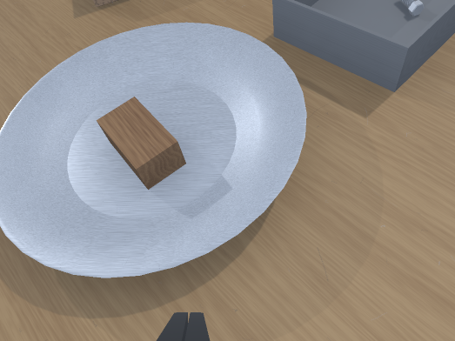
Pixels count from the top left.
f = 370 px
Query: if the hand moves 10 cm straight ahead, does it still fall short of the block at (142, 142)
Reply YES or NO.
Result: YES.
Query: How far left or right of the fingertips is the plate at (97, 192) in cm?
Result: 7.8 to the left
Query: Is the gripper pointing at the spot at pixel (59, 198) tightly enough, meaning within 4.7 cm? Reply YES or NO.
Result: NO.
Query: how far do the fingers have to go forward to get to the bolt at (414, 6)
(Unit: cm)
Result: 20.8
